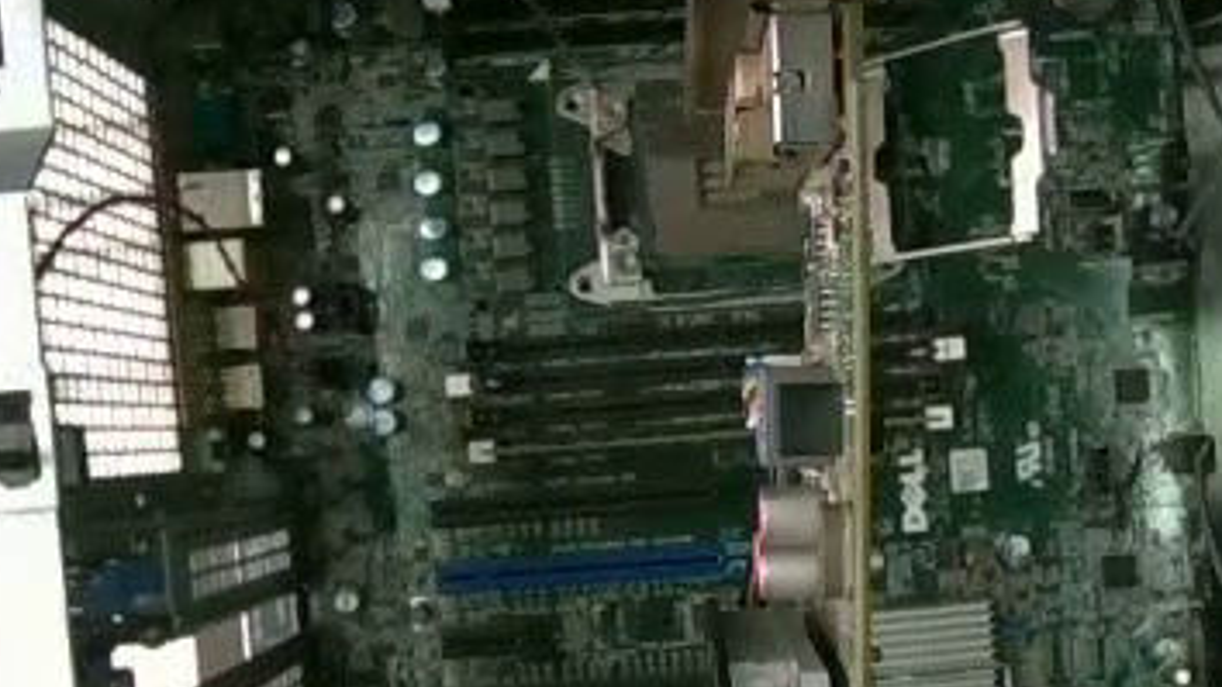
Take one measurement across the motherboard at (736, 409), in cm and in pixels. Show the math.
Physical size ≈ 30.2 cm
Endpoints: (222, 444), (1193, 378)
Apparent size = √((1193 - 222)² + (444 - 378)²) = 973 px
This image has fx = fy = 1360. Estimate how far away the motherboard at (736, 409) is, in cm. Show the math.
Distance from the camera = focal length × physical size / apparent size = 1360 × 30.2 / 973 = 42.2 cm
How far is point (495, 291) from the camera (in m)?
0.423
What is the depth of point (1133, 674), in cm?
43.3
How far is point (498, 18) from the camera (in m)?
0.417
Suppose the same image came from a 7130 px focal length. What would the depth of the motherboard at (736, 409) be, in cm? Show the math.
Distance from the camera = focal length × physical size / apparent size = 7130 × 30.2 / 973 = 221.3 cm
